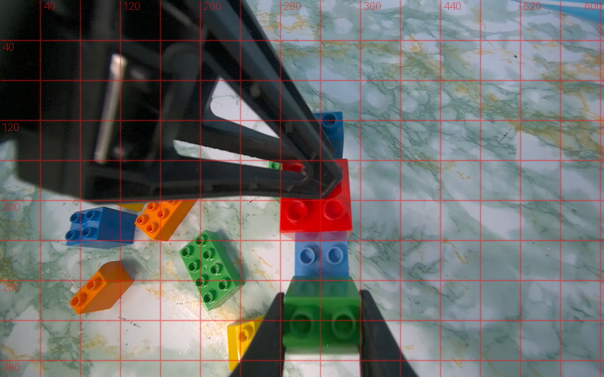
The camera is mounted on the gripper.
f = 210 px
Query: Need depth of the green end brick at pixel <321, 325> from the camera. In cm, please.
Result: approximately 8.2 centimetres
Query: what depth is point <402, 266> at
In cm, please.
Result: approximately 20.1 centimetres
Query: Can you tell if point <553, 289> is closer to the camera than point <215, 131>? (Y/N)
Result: N
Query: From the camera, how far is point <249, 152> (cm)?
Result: approximately 10.2 centimetres
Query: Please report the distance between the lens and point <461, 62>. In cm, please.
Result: approximately 27.5 centimetres
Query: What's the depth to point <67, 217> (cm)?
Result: approximately 25.1 centimetres
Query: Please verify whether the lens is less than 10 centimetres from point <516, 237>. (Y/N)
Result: N
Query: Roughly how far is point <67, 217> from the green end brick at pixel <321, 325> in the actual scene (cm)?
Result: approximately 34.2 centimetres
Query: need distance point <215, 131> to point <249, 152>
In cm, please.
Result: approximately 1.7 centimetres
